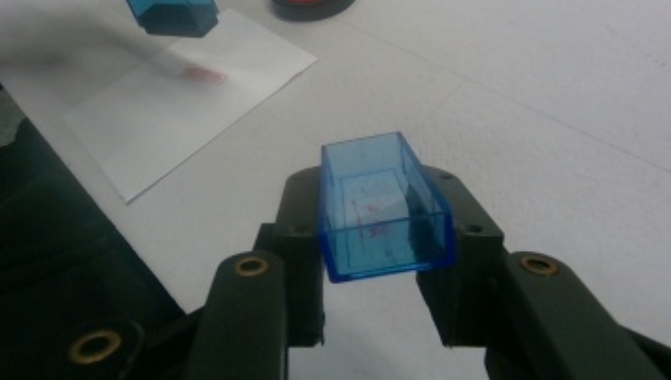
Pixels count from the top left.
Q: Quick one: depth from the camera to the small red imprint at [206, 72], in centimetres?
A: I'd estimate 28.2cm.
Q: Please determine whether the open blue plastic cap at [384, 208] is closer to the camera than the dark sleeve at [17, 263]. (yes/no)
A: Yes.
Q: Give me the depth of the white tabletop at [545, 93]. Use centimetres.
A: The depth is 23.1cm.
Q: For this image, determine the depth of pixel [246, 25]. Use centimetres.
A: Around 30.5cm.
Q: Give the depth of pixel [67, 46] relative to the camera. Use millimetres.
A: Pixel [67, 46] sits about 324mm away.
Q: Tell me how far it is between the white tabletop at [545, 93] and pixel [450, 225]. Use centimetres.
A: It's about 19.4cm.
